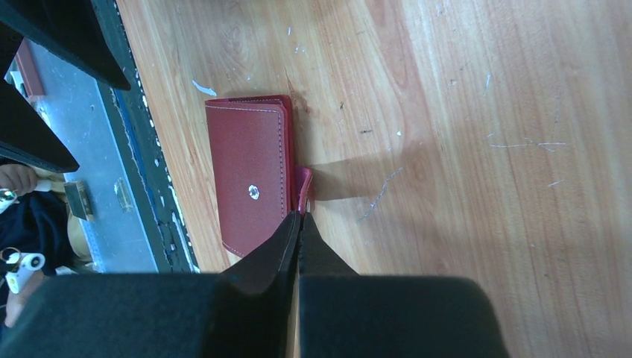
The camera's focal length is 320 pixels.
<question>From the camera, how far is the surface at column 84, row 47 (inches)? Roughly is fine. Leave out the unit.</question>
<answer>6</answer>
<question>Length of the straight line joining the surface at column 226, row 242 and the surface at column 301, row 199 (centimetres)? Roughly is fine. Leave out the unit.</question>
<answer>9</answer>
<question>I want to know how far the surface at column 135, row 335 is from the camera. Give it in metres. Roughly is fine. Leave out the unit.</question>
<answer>0.03</answer>
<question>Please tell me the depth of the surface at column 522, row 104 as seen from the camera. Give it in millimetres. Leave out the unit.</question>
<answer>108</answer>
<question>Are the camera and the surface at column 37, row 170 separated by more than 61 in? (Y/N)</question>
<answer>N</answer>
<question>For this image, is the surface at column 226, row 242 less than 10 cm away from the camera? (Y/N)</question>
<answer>N</answer>
